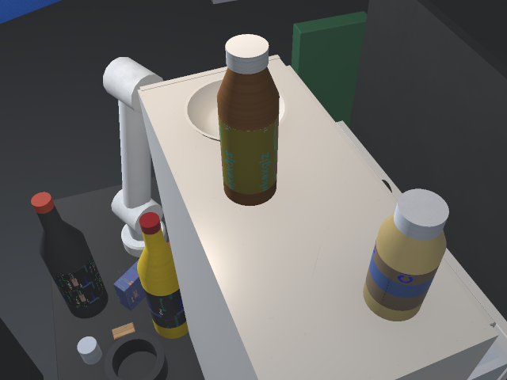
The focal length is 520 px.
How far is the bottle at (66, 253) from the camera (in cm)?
83.2
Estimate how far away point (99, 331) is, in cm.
97.3
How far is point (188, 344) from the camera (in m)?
0.953
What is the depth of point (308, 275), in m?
0.395
